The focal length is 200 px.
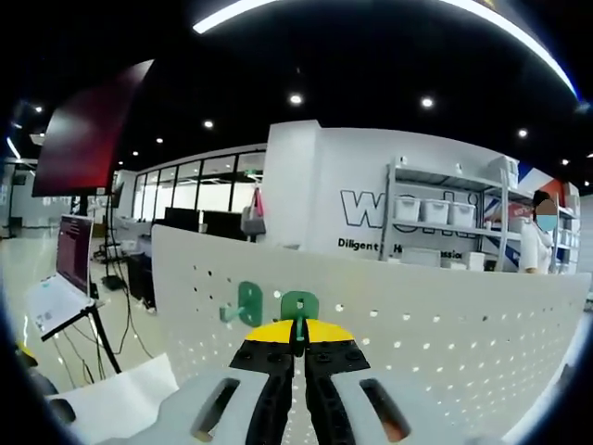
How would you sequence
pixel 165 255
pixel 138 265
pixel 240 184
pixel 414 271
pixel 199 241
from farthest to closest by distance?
pixel 240 184 → pixel 138 265 → pixel 165 255 → pixel 199 241 → pixel 414 271

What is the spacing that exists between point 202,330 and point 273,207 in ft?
7.921

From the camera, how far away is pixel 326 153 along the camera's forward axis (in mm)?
2569

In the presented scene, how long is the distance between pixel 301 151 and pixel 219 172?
2231 millimetres

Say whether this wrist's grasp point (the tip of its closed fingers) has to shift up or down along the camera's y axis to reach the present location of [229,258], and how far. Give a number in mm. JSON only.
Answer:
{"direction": "up", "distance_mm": 29}

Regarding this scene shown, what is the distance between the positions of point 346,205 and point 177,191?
168.88 inches

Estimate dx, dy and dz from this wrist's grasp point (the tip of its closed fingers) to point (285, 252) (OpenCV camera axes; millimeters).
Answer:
(-22, -38, 21)

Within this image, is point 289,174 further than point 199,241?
Yes

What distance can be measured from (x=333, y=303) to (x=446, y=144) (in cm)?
302.7

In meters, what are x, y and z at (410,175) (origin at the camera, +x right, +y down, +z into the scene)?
(1.241, -0.601, 1.876)

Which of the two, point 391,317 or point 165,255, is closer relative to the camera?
point 391,317

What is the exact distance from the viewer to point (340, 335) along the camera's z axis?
88 millimetres

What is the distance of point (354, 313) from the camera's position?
5.15 inches

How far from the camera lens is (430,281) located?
111 mm

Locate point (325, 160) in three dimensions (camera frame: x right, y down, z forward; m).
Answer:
(0.360, -0.948, 2.575)

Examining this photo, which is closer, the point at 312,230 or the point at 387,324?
the point at 387,324

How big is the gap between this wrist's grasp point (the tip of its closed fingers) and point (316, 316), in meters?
0.008

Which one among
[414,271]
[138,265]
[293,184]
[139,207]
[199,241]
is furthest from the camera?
[139,207]

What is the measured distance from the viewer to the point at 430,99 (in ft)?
4.631

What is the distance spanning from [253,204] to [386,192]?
68.54 inches

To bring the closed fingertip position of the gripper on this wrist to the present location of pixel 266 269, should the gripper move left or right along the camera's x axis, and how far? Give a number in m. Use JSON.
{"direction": "left", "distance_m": 0.038}

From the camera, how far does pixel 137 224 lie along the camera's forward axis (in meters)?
3.751

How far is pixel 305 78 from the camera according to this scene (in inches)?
79.71

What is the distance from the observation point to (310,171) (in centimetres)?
239.2

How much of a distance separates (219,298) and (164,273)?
0.362 feet

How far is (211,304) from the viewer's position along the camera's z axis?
181 millimetres

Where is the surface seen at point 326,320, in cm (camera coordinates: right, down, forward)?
(2.1, 7.0, 13.8)
